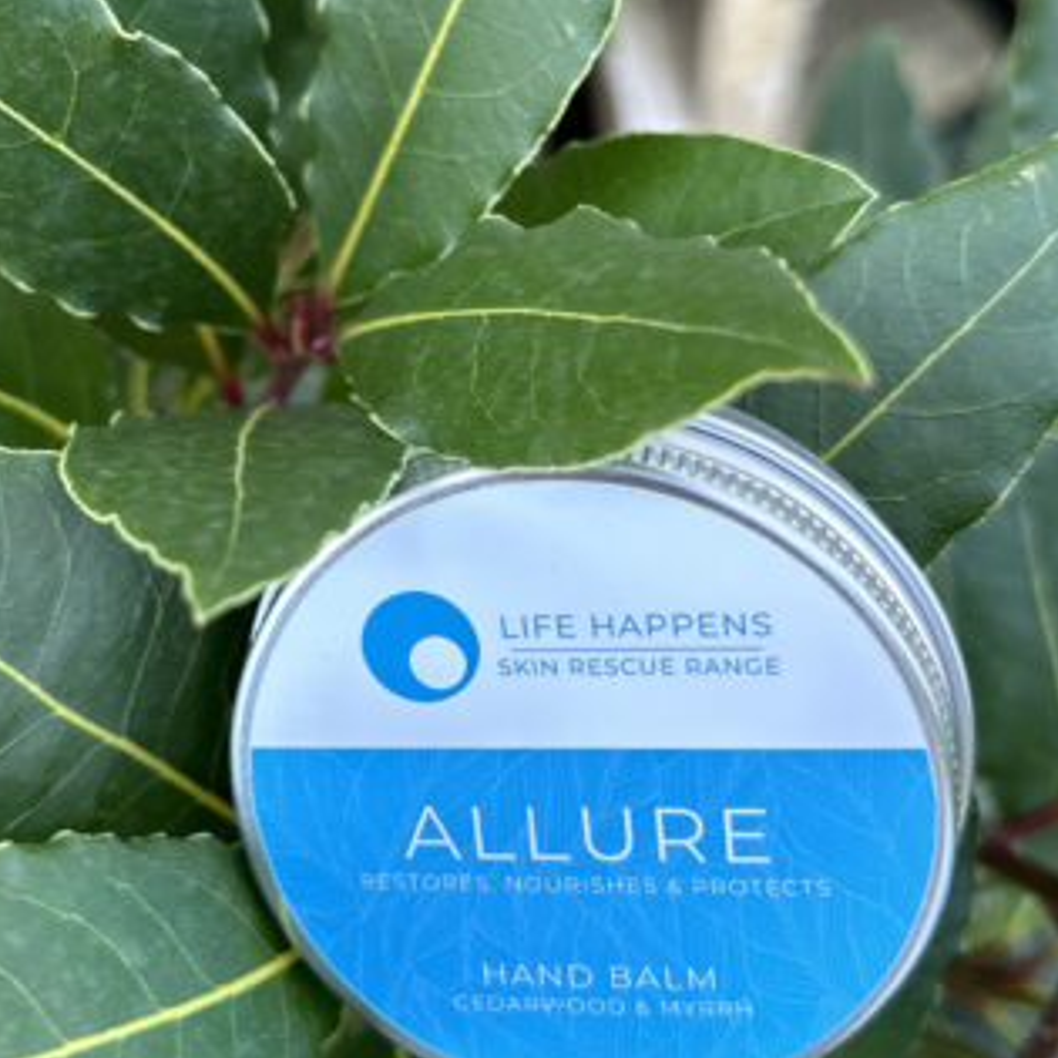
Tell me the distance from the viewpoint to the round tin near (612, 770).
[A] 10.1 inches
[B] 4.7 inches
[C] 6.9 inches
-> A
